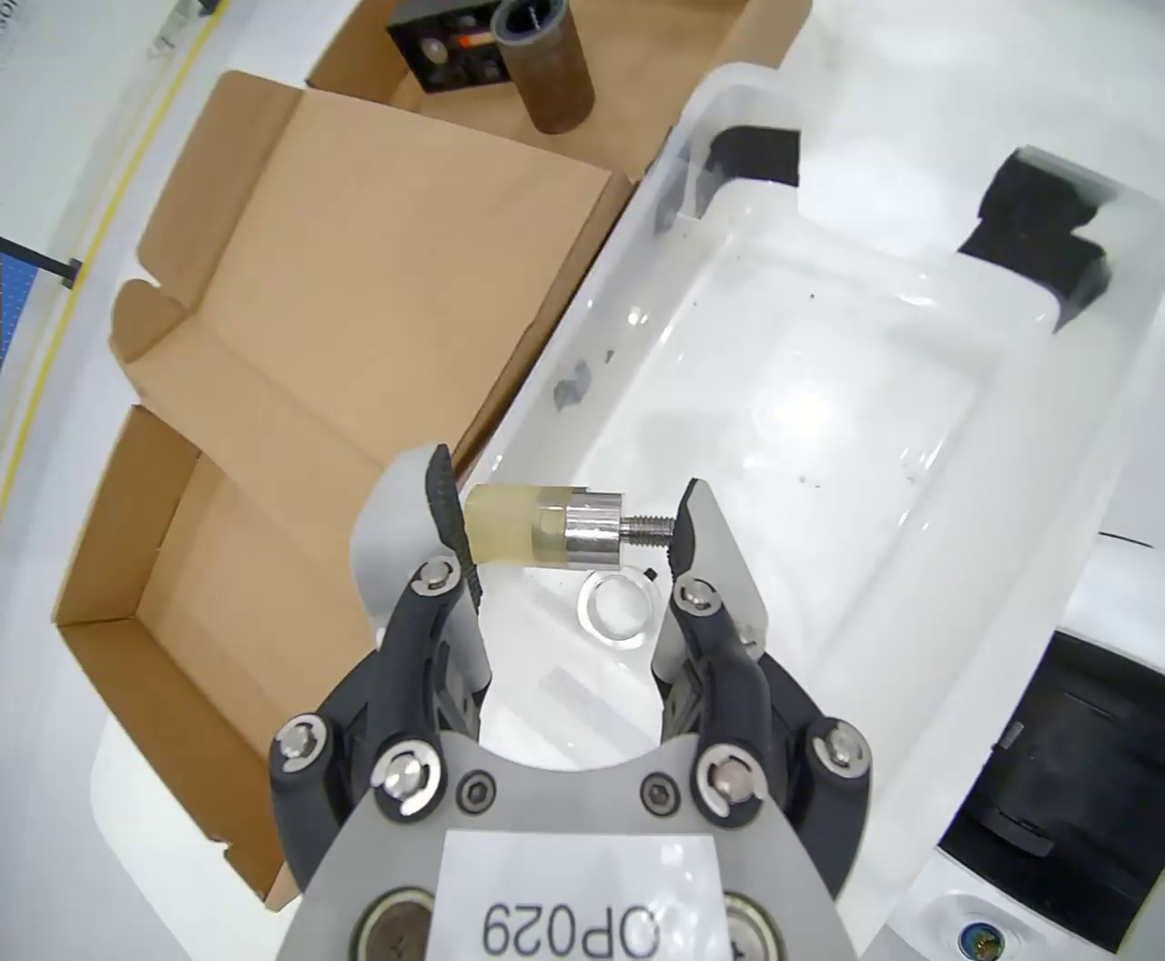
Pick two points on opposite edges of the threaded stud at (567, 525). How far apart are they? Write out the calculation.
Actual size ≈ 2.5 cm
Edges: (566, 569), (569, 486)
Apparent size = √((569 − 566)² + (569 − 486)²) = 83 px
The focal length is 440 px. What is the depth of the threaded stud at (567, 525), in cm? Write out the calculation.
Distance from the camera = focal length × actual size / apparent size = 440 × 2.5 / 83 = 13.3 cm
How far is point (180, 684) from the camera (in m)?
0.35
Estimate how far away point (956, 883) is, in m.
0.42
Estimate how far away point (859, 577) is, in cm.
23.4
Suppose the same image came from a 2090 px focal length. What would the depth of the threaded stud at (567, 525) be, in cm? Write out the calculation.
Distance from the camera = focal length × actual size / apparent size = 2090 × 2.5 / 83 = 63.0 cm
